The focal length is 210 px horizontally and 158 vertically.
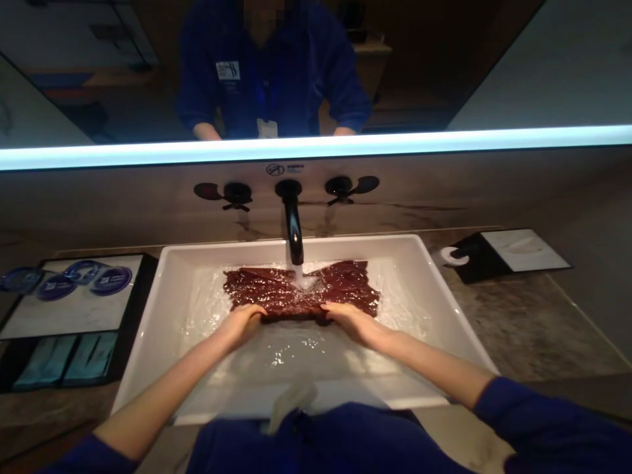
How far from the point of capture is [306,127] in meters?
0.686

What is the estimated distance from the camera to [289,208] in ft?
1.278

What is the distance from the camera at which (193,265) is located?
514 mm

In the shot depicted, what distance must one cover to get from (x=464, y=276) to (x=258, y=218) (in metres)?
0.630

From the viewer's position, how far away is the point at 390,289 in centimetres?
55.2

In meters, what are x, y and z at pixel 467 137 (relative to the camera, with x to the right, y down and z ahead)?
(0.274, -0.243, 0.429)

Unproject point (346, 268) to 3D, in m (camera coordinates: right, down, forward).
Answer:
(0.077, 0.109, 0.561)

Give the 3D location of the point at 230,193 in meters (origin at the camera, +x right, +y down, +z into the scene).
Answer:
(-0.167, -0.112, 0.388)

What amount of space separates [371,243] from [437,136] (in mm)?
345

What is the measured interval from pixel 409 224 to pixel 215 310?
63.7 cm

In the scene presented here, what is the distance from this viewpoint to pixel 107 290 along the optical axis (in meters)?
0.434

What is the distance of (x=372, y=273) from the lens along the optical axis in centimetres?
58.3

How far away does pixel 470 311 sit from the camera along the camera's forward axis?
614 millimetres

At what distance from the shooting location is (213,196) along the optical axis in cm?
40.7

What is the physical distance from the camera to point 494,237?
58.8cm
